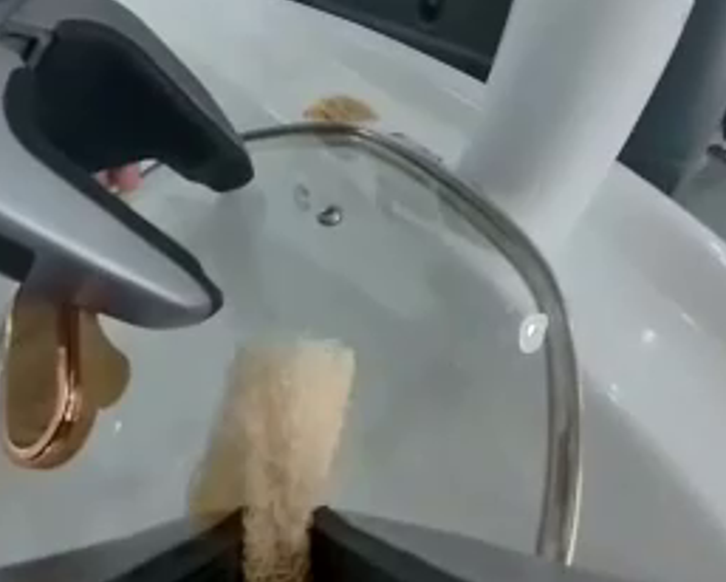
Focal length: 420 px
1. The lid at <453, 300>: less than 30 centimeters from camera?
Yes
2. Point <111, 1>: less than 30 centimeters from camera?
Yes
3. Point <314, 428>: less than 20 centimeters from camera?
Yes
